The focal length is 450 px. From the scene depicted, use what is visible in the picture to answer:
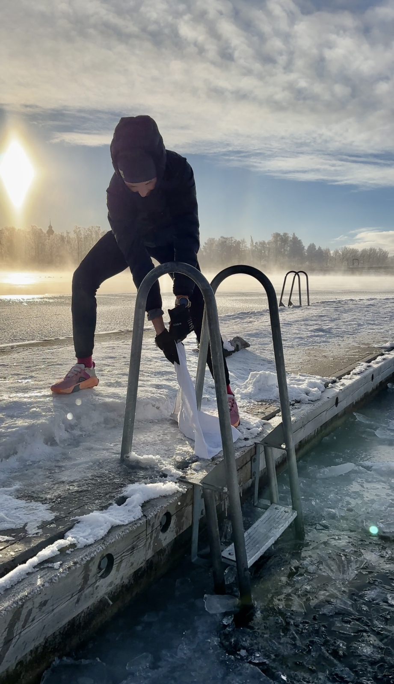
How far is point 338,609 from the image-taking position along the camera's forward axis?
79.1 inches

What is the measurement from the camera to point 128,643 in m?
1.81

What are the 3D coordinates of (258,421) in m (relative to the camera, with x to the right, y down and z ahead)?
(0.41, 0.53, 3.04)

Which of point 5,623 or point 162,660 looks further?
point 162,660

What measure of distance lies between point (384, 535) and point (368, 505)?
13.3 inches

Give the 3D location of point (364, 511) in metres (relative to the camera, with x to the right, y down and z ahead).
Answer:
(1.03, 1.04, 2.79)

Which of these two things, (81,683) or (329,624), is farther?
(329,624)

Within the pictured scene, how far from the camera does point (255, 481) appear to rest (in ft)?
9.01

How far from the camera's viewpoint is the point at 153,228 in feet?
9.58

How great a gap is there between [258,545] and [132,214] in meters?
2.01

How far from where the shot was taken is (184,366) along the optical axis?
2414 millimetres

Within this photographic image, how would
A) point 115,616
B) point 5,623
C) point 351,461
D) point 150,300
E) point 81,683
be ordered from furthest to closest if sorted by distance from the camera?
point 351,461, point 150,300, point 115,616, point 81,683, point 5,623

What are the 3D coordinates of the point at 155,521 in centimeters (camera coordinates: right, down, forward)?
(-18, 76, 193)

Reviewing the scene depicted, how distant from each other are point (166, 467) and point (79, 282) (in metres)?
1.63

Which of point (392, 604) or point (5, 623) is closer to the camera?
point (5, 623)

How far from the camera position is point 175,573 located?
221 centimetres

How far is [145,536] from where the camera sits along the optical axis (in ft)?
6.20

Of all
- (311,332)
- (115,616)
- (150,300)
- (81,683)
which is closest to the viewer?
(81,683)

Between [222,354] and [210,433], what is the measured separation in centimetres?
88

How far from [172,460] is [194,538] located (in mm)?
396

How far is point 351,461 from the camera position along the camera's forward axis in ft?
11.9

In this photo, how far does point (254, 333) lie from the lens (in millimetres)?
7176

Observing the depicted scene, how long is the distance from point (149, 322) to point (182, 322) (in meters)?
7.52
